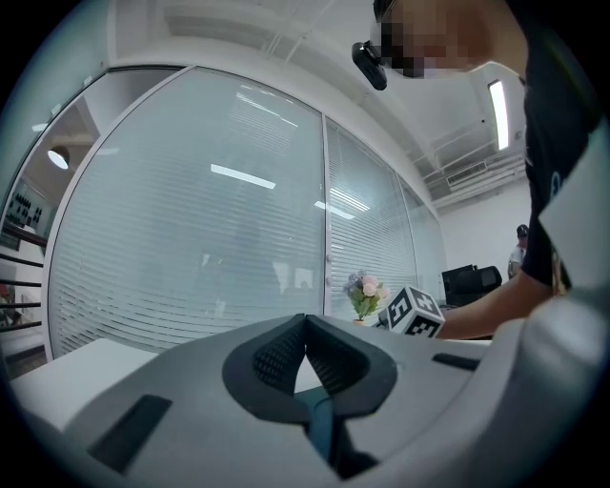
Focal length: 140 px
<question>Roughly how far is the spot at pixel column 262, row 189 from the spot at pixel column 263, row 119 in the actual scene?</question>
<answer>473 millimetres</answer>
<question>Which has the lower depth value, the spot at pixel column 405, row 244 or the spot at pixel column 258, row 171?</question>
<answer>the spot at pixel column 258, row 171</answer>
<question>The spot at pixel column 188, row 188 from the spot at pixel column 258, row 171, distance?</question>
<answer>283 millimetres</answer>
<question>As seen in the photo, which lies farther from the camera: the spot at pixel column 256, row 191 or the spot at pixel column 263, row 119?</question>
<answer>the spot at pixel column 263, row 119</answer>
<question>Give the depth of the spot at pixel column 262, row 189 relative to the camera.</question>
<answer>545 millimetres</answer>
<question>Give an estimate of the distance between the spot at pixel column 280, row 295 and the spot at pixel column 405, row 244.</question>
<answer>1174 millimetres</answer>
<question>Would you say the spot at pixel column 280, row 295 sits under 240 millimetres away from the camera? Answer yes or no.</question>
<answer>no</answer>
